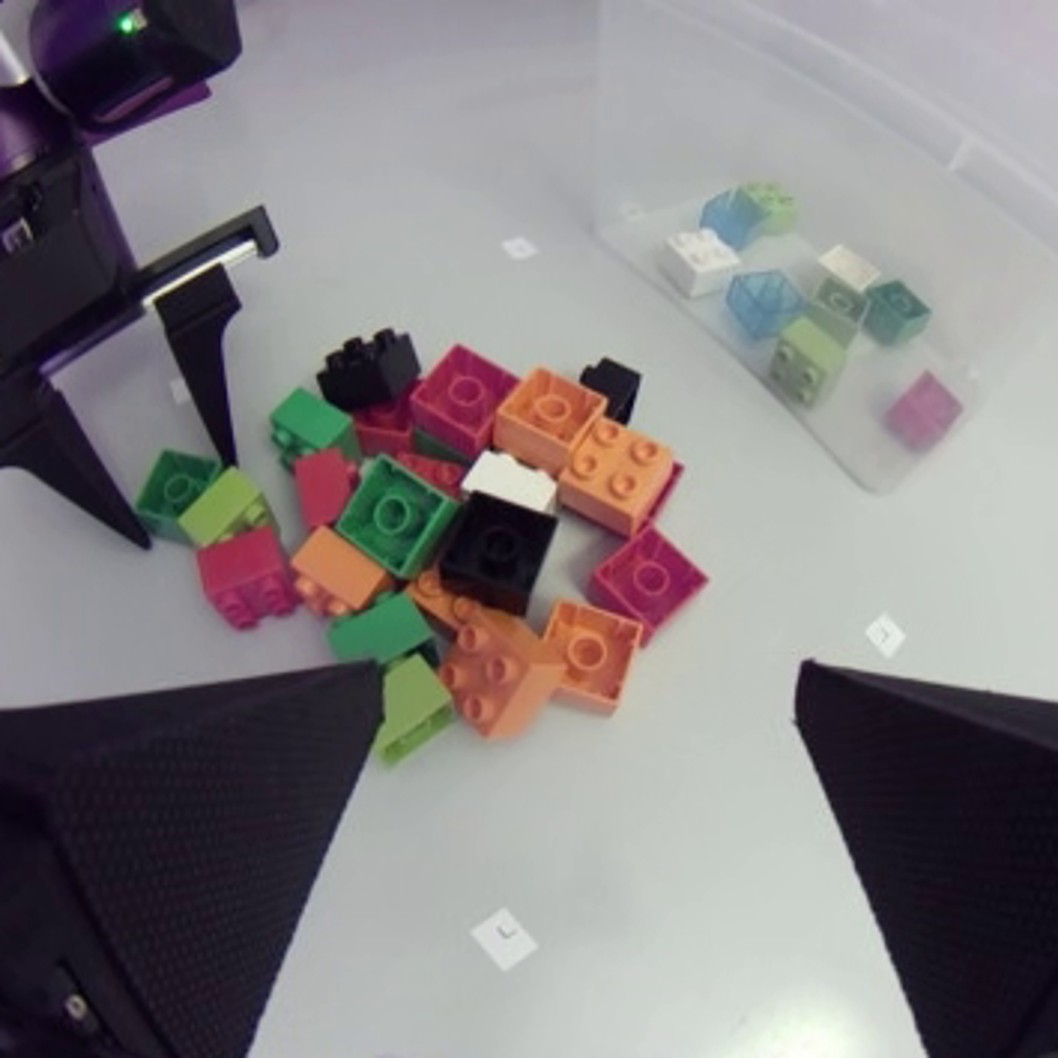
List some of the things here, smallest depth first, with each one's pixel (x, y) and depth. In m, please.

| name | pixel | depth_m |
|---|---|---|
| lime green toy brick | [416, 706] | 0.201 |
| orange toy brick | [497, 673] | 0.206 |
| magenta toy brick | [246, 578] | 0.213 |
| orange toy brick | [333, 578] | 0.219 |
| black toy brick | [494, 557] | 0.221 |
| lime green toy brick | [231, 506] | 0.227 |
| orange toy brick | [599, 650] | 0.231 |
| lime green toy brick | [396, 518] | 0.233 |
| orange toy brick | [617, 476] | 0.240 |
| lime green toy brick | [895, 318] | 0.241 |
| lime green toy brick | [177, 479] | 0.242 |
| orange toy brick | [545, 419] | 0.250 |
| lime green toy brick | [306, 422] | 0.250 |
| magenta toy brick | [455, 404] | 0.251 |
| magenta toy brick | [647, 581] | 0.253 |
| magenta toy brick | [927, 410] | 0.253 |
| black toy brick | [384, 369] | 0.253 |
| translucent blue toy brick | [766, 303] | 0.300 |
| lime green toy brick | [805, 363] | 0.300 |
| white toy brick | [697, 264] | 0.324 |

